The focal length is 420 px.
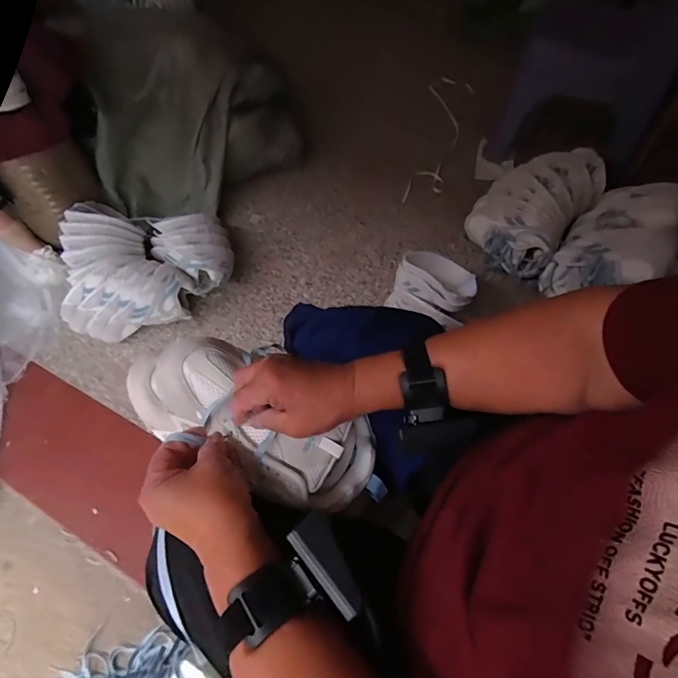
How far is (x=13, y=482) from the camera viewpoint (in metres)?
0.822

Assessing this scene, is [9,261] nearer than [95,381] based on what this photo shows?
No

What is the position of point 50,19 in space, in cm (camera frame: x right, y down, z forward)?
(-90.6, -100.6, 132.6)

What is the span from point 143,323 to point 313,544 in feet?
2.612

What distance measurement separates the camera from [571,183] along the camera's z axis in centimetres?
99.0

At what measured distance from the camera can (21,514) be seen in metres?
0.803

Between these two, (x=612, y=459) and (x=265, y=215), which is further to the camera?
(x=265, y=215)

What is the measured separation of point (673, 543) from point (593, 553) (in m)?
0.037

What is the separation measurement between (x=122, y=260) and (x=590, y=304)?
944 millimetres

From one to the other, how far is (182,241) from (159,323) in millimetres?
193

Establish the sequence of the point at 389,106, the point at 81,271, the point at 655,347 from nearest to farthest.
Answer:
the point at 655,347 < the point at 81,271 < the point at 389,106

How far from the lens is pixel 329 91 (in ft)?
4.180

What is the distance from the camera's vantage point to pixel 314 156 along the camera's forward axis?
1336 millimetres

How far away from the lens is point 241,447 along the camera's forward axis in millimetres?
388

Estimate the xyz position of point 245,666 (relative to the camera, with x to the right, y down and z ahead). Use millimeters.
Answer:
(-56, 195, 250)

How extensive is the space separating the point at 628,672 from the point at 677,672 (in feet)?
0.055

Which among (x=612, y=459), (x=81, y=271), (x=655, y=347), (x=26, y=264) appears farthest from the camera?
(x=26, y=264)

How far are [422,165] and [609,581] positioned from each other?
1330 millimetres

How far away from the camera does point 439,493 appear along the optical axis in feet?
1.234

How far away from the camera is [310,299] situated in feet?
3.425

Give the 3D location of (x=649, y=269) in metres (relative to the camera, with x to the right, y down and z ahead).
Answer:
(0.624, -0.140, 0.848)

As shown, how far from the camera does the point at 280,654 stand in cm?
24.7

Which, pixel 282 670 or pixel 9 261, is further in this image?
pixel 9 261
